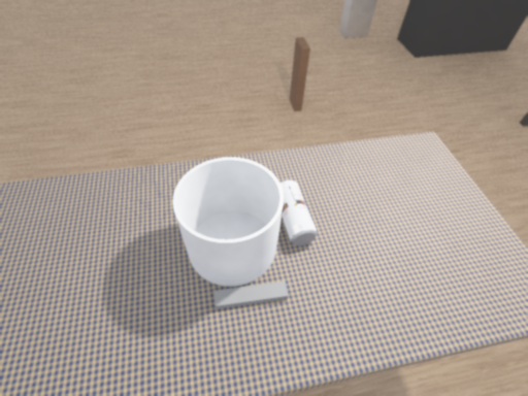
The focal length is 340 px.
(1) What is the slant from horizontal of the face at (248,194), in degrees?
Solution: about 89 deg
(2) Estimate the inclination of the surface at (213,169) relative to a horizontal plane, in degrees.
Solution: about 90 deg
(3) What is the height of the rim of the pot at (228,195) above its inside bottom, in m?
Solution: about 0.15m
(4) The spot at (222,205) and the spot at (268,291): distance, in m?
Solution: about 0.20m
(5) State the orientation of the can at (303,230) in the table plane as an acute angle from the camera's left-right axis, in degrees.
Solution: about 76 deg
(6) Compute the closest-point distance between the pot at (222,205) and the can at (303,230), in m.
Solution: about 0.02m
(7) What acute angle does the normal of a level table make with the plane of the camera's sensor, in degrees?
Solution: about 51 deg
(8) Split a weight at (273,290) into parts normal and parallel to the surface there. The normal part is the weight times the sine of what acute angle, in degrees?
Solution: about 90 deg
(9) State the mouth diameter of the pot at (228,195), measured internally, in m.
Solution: about 0.17m
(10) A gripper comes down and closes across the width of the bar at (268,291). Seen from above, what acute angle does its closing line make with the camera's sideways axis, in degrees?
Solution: about 78 deg
